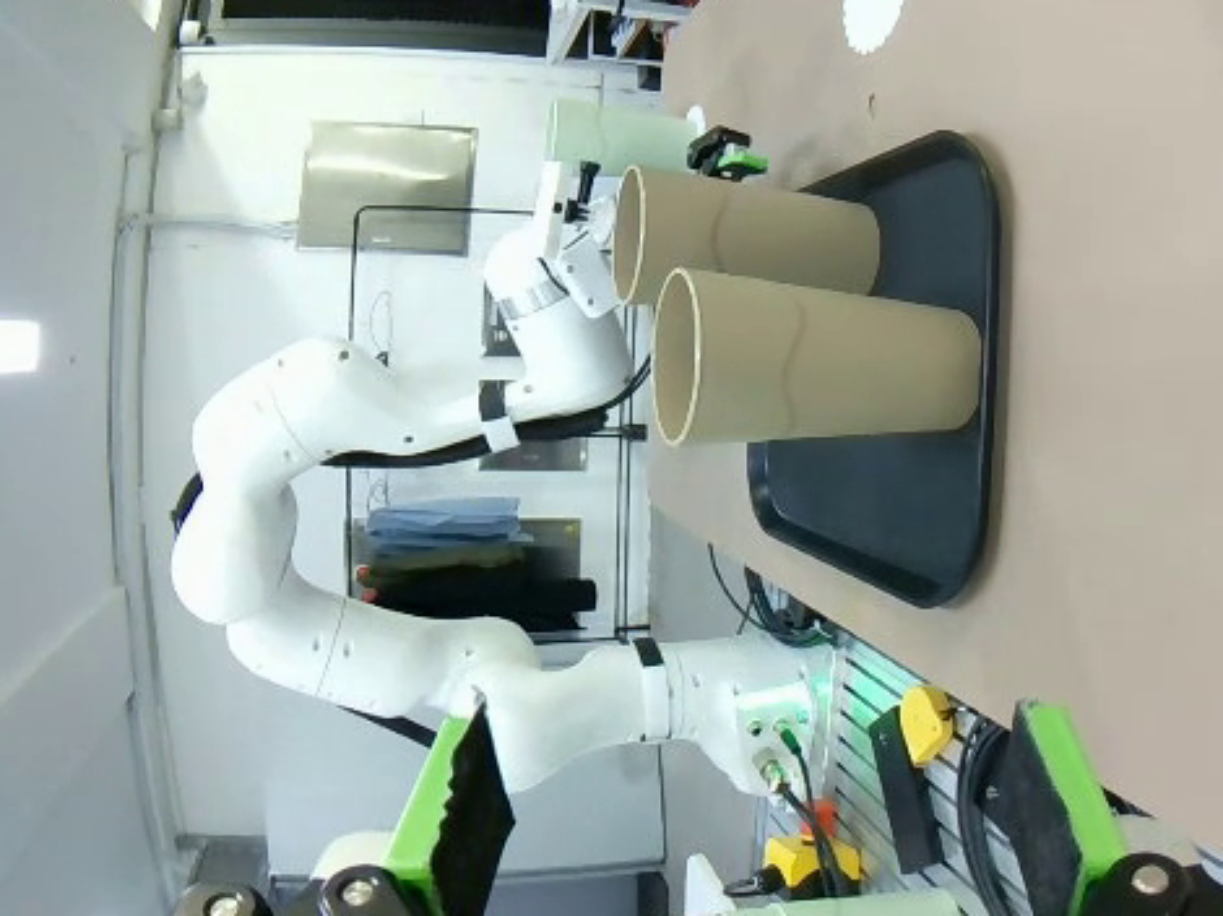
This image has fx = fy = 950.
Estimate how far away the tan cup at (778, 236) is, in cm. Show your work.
True span ≈ 16.7 cm
Endpoints: (615, 236), (878, 236)
Apparent span = 878 − 615 = 263 px
Distance = focal length × true span / apparent span = 950 × 16.7 / 263 = 60.3 cm
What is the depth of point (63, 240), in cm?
293.8
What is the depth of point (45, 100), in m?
2.597
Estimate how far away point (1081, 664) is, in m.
0.403
